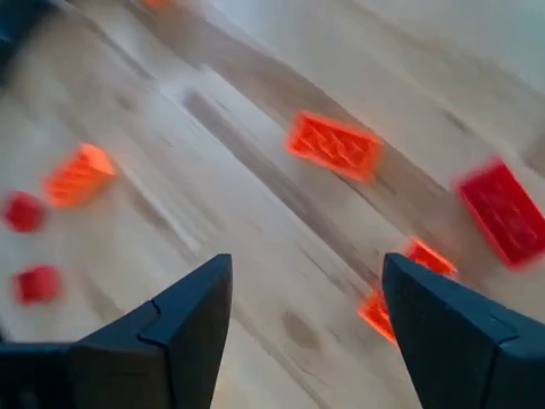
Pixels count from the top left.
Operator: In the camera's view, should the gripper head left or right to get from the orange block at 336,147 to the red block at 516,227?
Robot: right
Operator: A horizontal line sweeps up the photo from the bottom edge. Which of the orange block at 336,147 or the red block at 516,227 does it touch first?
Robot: the red block
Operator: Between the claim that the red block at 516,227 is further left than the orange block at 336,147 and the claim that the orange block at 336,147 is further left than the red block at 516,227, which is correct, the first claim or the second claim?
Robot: the second claim
